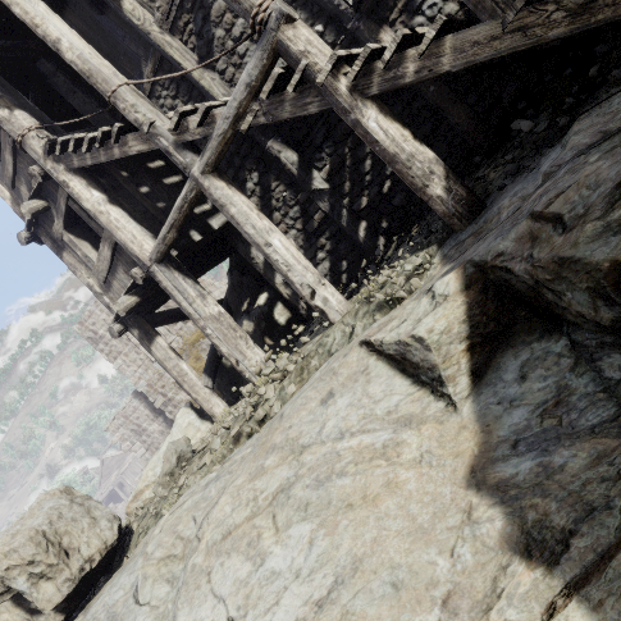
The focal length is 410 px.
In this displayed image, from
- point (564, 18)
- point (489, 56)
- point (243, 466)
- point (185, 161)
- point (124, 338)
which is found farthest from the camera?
point (124, 338)

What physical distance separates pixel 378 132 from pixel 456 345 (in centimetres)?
249

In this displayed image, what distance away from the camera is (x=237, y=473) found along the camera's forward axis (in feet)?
15.7

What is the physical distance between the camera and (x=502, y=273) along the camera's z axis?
3342 mm

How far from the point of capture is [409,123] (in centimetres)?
623

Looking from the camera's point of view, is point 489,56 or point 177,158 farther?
point 177,158

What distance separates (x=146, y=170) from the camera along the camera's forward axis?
8391 mm

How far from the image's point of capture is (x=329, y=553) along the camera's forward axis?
3.24 m

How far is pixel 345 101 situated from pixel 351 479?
3795 mm

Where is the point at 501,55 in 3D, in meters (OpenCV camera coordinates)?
(1.74, -2.34, 3.56)

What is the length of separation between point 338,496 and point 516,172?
147 inches

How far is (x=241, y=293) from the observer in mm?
10284

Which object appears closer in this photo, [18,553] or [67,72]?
[18,553]

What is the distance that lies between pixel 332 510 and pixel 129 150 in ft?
19.2

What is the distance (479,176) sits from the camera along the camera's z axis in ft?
17.6

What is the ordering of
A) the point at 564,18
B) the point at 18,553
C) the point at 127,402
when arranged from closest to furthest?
the point at 564,18 < the point at 18,553 < the point at 127,402

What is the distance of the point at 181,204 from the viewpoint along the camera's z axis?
6260 mm

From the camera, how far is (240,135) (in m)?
7.71

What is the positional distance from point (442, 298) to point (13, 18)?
1028 centimetres

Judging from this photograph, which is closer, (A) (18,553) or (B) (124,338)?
(A) (18,553)

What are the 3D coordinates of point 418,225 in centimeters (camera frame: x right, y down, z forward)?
(172, -138, 648)

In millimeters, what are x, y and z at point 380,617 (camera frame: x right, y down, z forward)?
(442, 1921, 2764)

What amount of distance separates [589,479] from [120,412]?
26.3 m
